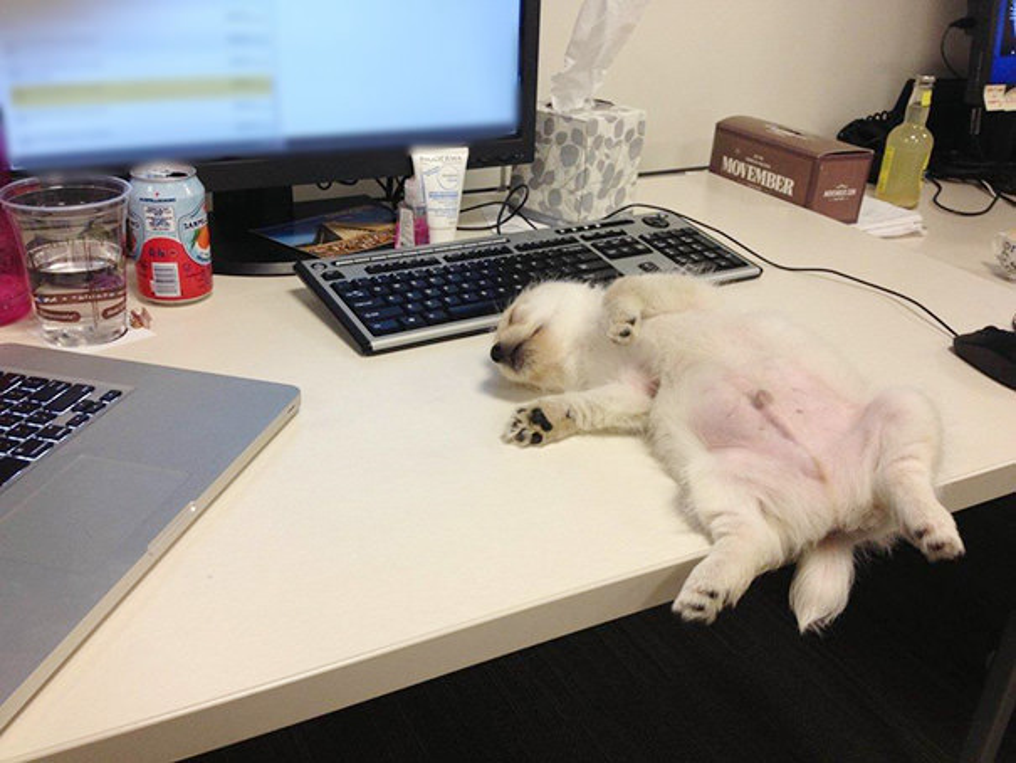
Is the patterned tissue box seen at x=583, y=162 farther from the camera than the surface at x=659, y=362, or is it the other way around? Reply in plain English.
Of the patterned tissue box seen at x=583, y=162 and the surface at x=659, y=362, the one with the larger depth is the patterned tissue box seen at x=583, y=162.

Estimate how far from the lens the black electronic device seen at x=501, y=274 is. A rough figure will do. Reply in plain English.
The z-distance from the camera to the black electronic device seen at x=501, y=274 is 46 inches.

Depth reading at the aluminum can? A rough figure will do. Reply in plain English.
Measured from the camera, the aluminum can is 43 inches away.

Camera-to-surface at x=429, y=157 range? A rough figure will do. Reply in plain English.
In camera coordinates, the surface at x=429, y=157 has a depth of 48 inches.

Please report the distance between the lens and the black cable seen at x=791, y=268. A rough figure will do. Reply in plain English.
The black cable seen at x=791, y=268 has a depth from the camera of 51 inches.

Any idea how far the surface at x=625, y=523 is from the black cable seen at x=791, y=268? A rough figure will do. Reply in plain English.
Taking depth into account, the surface at x=625, y=523 and the black cable seen at x=791, y=268 are 18 inches apart.

